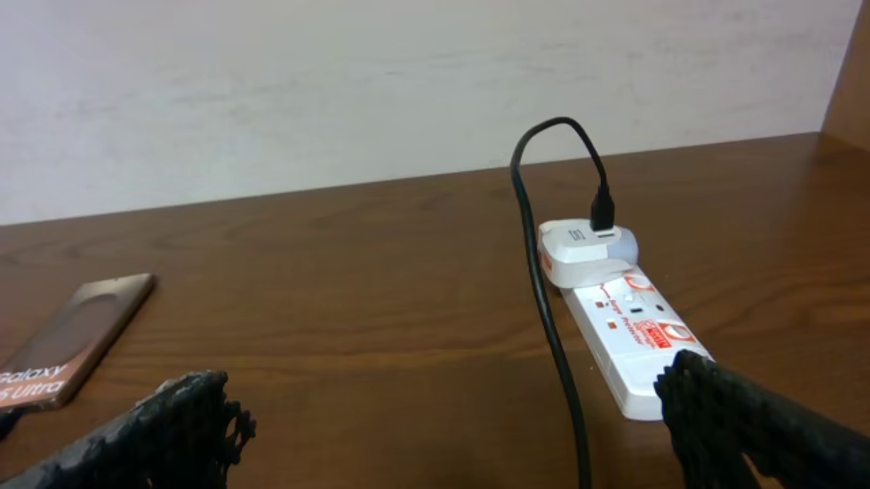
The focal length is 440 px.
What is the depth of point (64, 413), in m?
0.317
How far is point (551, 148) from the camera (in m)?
0.613
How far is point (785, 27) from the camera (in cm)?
54.0
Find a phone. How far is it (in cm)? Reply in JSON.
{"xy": [44, 374], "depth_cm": 34.1}
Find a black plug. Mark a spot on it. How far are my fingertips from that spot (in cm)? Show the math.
Where the fingertips would meet: at (430, 404), depth ≈ 9.5 cm
Black plug: at (602, 204), depth ≈ 33.2 cm
Forward = object depth − fingertip depth = 33.2 − 9.5 = 23.7 cm
Right of the fingertips ≈ 12.9 cm
Down from the fingertips ≈ -6.4 cm
Distance = √(forward² + right² + down²) = √(23.7² + 12.9² + (-6.4)²) = 27.7 cm
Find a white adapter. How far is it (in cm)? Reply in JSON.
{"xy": [635, 332], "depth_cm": 29.3}
